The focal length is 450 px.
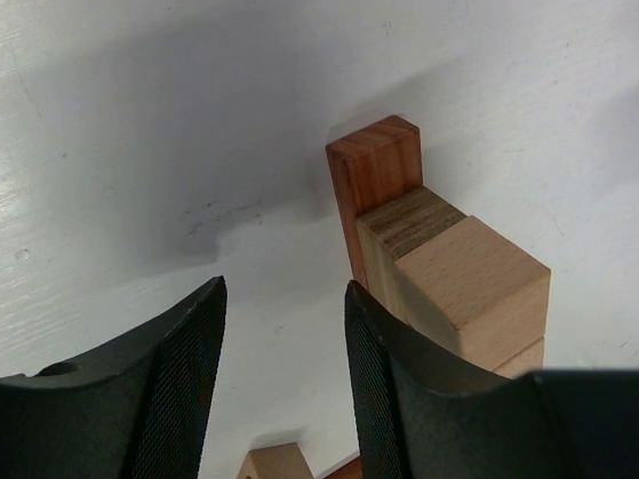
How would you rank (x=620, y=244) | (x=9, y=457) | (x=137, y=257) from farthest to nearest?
(x=620, y=244), (x=137, y=257), (x=9, y=457)

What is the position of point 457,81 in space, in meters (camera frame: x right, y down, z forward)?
(0.050, -0.058, 0.164)

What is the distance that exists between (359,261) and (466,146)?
0.065 metres

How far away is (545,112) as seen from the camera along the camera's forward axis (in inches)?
7.66

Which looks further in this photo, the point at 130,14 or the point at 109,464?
the point at 130,14

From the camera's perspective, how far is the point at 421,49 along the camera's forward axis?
0.492 ft

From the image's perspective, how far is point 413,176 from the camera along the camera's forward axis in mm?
159

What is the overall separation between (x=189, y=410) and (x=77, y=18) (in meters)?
0.096

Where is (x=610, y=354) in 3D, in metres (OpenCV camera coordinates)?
(0.257, 0.102, 0.404)

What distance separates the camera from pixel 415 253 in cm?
13.2

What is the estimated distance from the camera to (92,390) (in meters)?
0.055

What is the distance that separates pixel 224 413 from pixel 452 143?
156mm

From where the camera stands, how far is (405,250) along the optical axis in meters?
0.140

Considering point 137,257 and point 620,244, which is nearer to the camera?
point 137,257

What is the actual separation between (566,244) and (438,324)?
0.586 ft

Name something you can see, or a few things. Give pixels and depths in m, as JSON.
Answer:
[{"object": "reddish-brown cube", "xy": [376, 166], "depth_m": 0.150}]

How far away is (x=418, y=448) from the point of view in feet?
0.201

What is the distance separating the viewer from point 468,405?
0.148 ft
